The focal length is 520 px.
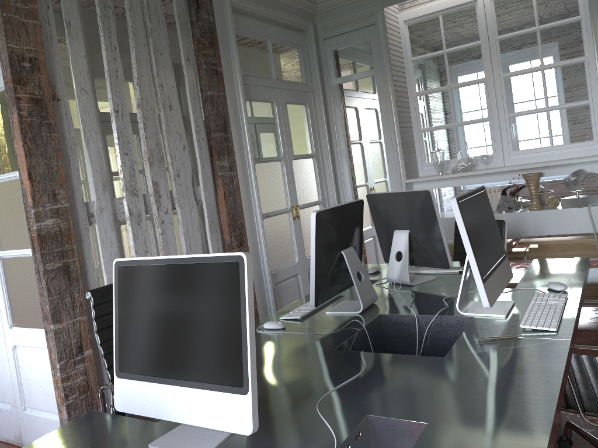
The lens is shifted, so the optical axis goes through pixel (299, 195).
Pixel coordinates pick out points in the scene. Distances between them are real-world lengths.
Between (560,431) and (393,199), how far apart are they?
4.44ft

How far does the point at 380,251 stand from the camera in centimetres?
547

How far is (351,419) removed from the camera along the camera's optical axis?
1.34 m

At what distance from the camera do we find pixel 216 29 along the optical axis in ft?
11.4

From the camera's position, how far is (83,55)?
262 centimetres

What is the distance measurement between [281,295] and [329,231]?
1782 mm

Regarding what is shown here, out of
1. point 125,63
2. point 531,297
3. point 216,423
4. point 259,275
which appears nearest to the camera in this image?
point 216,423

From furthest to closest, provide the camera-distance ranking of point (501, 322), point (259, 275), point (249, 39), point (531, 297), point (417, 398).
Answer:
point (249, 39)
point (259, 275)
point (531, 297)
point (501, 322)
point (417, 398)

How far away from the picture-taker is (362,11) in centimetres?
440

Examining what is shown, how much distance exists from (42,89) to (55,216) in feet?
1.92

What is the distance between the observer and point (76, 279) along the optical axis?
2.42 m

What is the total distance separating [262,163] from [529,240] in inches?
84.4

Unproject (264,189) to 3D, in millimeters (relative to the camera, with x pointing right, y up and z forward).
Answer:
(-259, 39, 3852)

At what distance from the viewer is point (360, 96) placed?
5412 mm

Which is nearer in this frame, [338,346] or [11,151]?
[338,346]

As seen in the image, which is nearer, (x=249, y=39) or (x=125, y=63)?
(x=249, y=39)

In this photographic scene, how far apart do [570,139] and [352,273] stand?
2.66 m

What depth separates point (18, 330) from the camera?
2.97 metres

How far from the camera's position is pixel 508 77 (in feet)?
13.8

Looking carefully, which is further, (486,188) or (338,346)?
(486,188)

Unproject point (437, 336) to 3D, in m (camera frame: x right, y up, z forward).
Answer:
(0.56, -0.58, 2.11)

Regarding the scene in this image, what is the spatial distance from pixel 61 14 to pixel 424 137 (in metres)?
3.26

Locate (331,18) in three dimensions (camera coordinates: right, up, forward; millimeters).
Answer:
(287, 1562, 4580)
